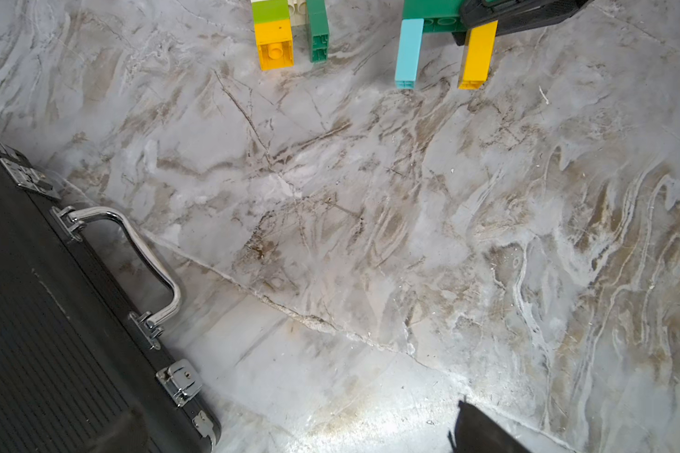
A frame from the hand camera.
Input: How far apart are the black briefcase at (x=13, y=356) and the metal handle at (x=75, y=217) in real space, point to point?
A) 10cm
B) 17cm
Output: A
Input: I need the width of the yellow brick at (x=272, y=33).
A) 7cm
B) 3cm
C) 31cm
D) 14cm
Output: B
